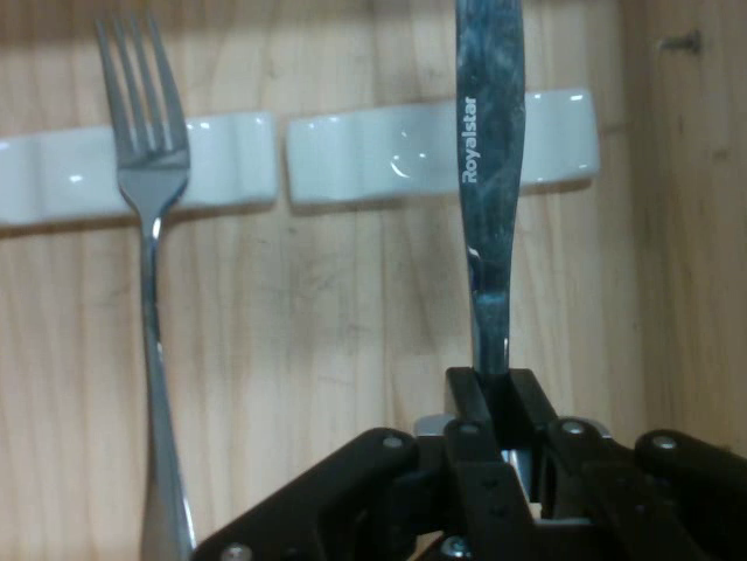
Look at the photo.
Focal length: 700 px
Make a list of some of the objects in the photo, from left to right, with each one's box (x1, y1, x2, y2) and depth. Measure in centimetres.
- white ceramic cutlery rest: [0, 112, 278, 224]; 27.0 cm
- silver fork: [97, 15, 195, 561]; 26.7 cm
- white ceramic cutlery rest: [287, 89, 600, 205]; 26.7 cm
- metal screw: [383, 435, 403, 449]; 13.4 cm
- metal screw: [563, 421, 585, 435]; 14.1 cm
- metal screw: [652, 435, 677, 450]; 13.3 cm
- metal screw: [656, 29, 703, 55]; 23.1 cm

